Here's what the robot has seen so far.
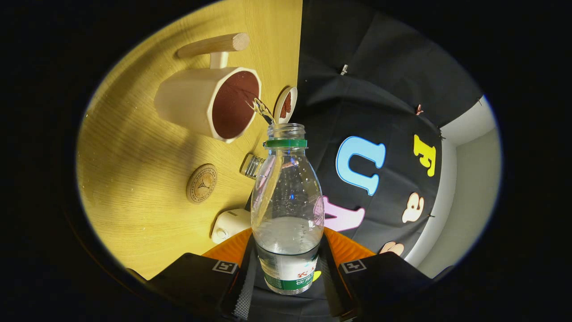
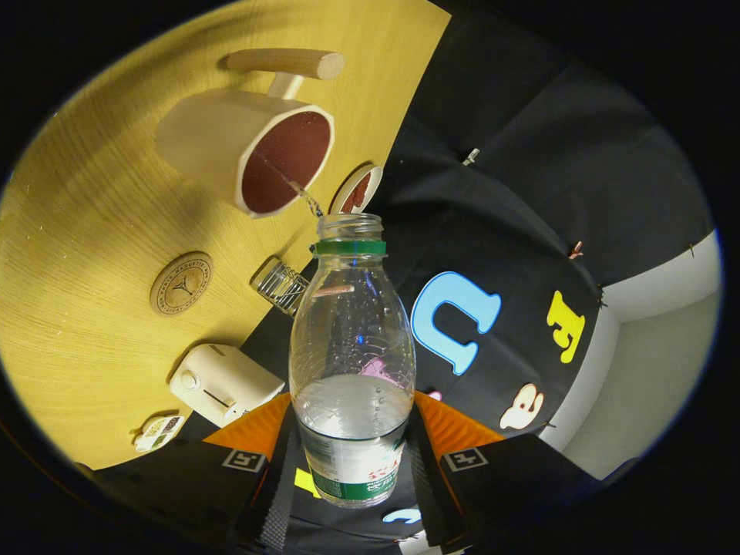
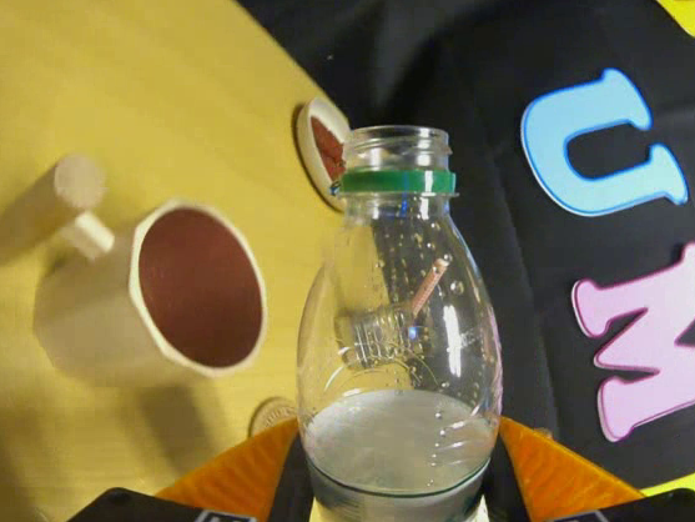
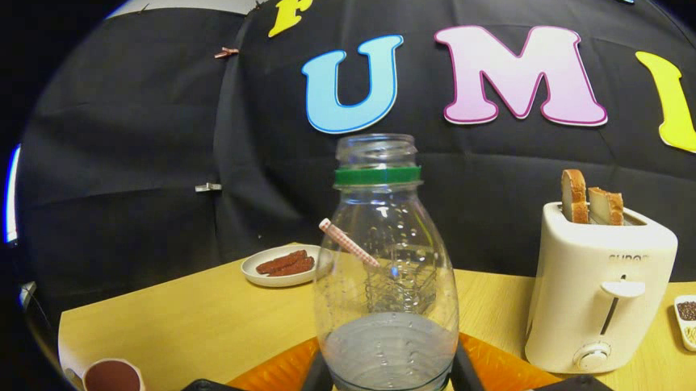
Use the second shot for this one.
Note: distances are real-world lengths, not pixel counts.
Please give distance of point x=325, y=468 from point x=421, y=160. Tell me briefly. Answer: My estimate is 42.3 inches.
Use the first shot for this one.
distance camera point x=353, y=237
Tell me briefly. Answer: 25.6 inches or so.
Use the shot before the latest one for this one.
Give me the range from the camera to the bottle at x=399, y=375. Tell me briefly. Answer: Depth: 3.7 inches.
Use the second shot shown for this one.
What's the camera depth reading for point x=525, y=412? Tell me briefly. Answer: Approximately 28.7 inches.
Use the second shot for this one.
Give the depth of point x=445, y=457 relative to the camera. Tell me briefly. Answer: 2.5 inches or so.
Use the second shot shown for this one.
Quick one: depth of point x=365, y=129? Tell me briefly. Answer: That's 16.4 inches.
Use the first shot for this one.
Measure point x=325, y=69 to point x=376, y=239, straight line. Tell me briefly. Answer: My estimate is 51.0 inches.
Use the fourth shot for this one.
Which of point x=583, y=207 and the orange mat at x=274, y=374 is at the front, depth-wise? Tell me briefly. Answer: The orange mat at x=274, y=374 sits closer.
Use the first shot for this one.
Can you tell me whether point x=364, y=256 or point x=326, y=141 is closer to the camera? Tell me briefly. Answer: Point x=364, y=256 is closer to the camera.
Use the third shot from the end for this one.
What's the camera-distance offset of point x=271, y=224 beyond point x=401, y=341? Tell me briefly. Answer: Something like 10.6 inches.
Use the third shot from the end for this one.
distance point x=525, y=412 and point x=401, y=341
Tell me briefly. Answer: Estimated: 41.5 inches.
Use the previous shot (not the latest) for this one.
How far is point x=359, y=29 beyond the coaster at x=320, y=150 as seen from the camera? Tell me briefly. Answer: Roughly 11.7 inches farther from the camera.
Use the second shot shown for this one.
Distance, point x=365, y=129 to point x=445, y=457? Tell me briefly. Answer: 21.1 inches or so.
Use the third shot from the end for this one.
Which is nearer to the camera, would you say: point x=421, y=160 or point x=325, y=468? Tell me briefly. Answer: Pretty sure it's point x=325, y=468.
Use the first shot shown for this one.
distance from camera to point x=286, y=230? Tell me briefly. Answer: Roughly 3.7 inches from the viewpoint.
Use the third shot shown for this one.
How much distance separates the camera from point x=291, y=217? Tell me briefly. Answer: About 18.8 inches from the camera.
